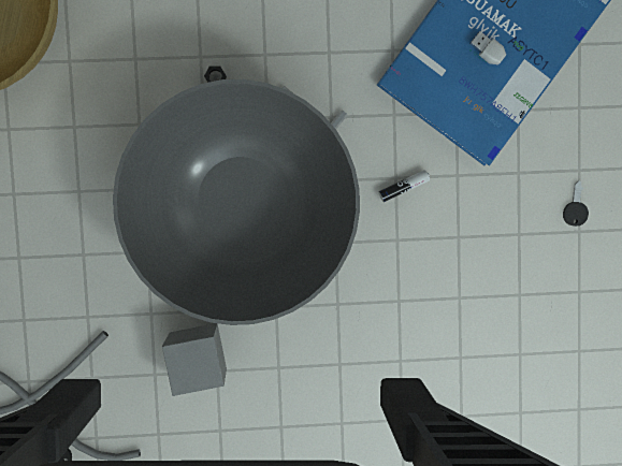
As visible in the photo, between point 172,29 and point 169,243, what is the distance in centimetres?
17.9

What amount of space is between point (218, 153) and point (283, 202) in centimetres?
6.9

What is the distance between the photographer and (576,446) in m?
0.56

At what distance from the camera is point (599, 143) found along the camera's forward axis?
0.53m

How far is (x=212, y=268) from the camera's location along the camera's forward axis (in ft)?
1.63

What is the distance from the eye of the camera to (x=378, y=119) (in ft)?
1.69

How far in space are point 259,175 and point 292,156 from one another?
0.03 m

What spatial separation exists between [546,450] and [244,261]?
0.33m

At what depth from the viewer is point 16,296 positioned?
50.3 cm

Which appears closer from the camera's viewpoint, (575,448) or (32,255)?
(32,255)

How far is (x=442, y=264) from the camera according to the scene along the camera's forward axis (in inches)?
20.96

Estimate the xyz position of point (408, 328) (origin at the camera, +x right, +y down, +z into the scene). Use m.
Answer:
(0.087, 0.084, 0.536)

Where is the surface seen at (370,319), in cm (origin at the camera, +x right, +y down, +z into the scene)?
(5.2, 7.6, 53.2)

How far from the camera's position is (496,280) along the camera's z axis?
21.18 inches

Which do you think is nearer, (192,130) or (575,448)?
(192,130)

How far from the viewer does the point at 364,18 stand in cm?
50.4
